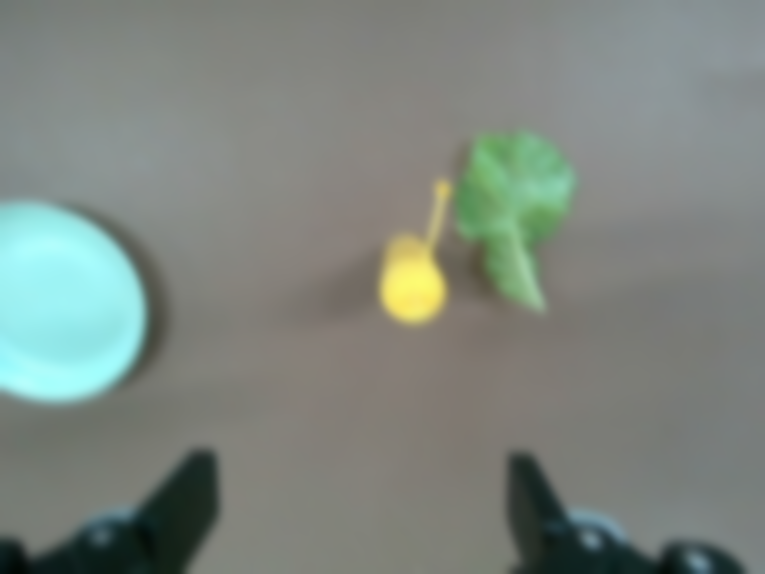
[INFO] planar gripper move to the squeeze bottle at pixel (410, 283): Right: 0.8 inches, then up: 1.5 inches.
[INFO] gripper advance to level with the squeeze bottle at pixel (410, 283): 7.6 inches.
